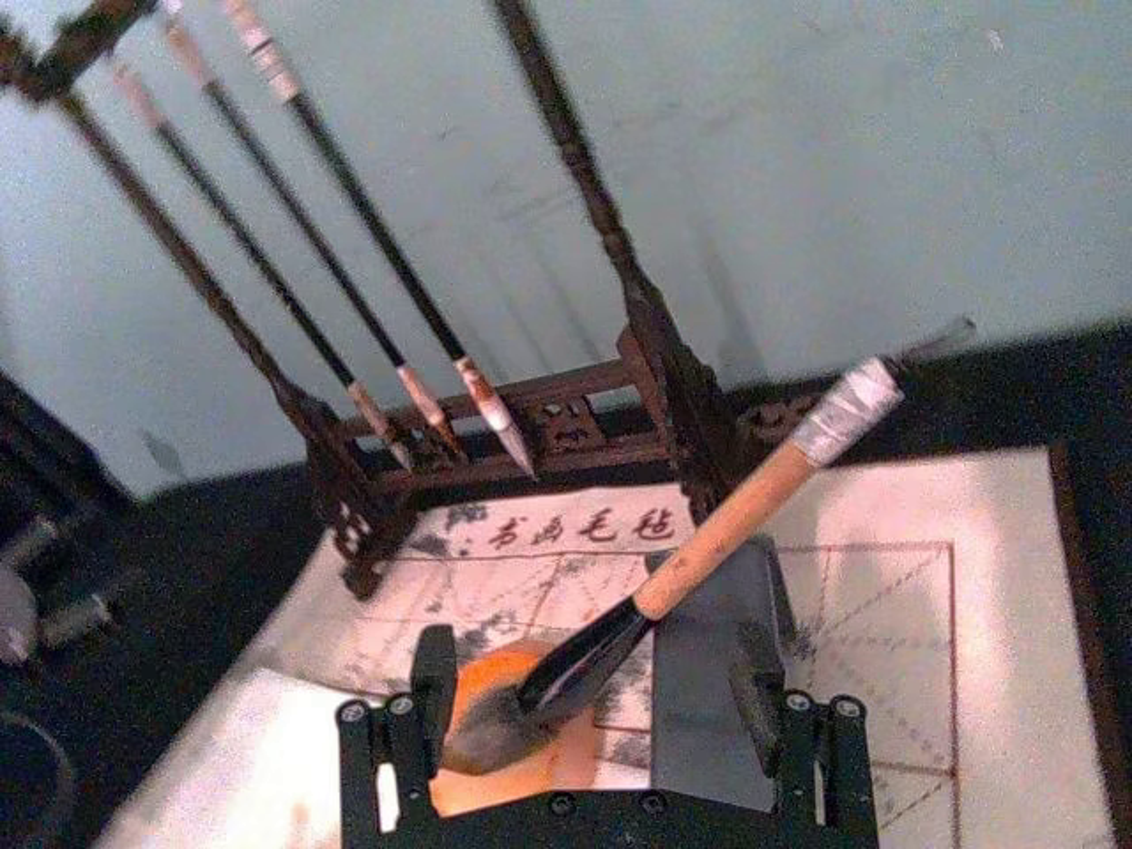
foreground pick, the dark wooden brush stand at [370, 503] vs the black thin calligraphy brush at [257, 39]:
the black thin calligraphy brush
